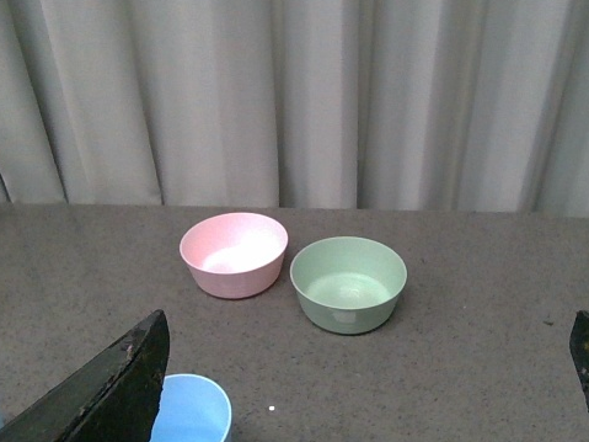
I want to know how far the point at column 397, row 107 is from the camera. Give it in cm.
The depth is 65.7cm.
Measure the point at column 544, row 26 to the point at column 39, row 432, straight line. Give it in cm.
I'd say 66.2cm.
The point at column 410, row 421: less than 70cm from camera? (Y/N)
Y
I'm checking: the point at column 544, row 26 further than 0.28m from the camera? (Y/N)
Y
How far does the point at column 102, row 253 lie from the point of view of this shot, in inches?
Depth: 25.0in.
